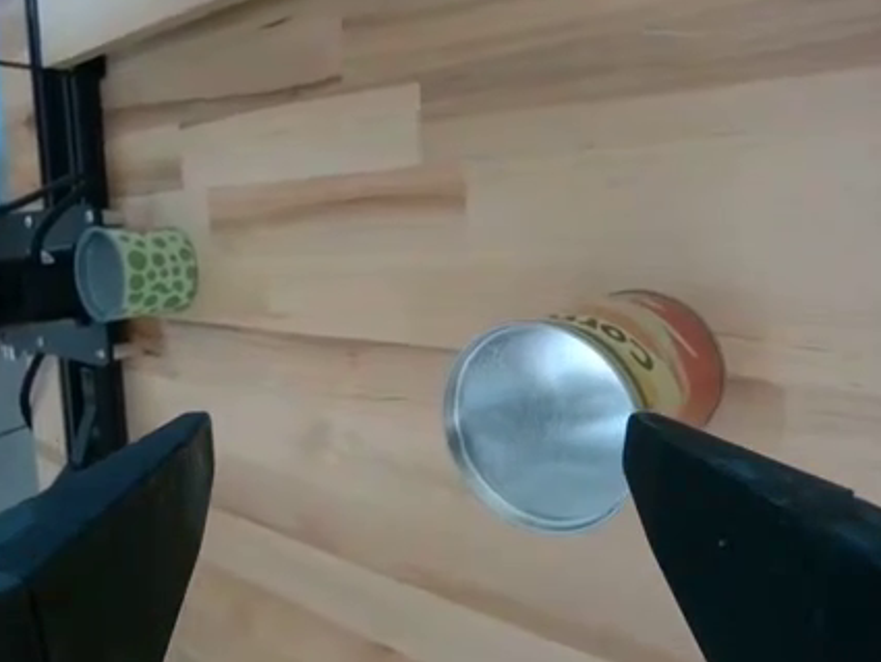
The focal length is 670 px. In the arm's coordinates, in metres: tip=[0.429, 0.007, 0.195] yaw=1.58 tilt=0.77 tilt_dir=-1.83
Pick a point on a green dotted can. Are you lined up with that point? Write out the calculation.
Green dotted can: at (137, 268)
Where the gripper would land if lowered vertically: (752, 305)
Gap right in the picture ≈ -0.345 m
Gap up in the picture ≈ -0.004 m
Picture right, in the arm's axes = (cos(yaw), sin(yaw)) = (cos(1.58), sin(1.58)) = (-0.009, 1.000)
Picture up, in the arm's axes = (-sin(yaw), cos(yaw)) = (-1.000, -0.009)
Move = gap right × picture right + gap up × picture up = -0.345 × (-0.009, 1.000) + (-0.004) × (-1.000, -0.009) = (0.007, -0.345) m
Goal = tip + move = (0.429, 0.007) + (0.007, -0.345) = (0.436, -0.338) m
Length of the move = √(0.007² + (-0.345)²) = 0.345 m
Lined up (within 0.02 m)? 0.345 ≥ 0.02, so no
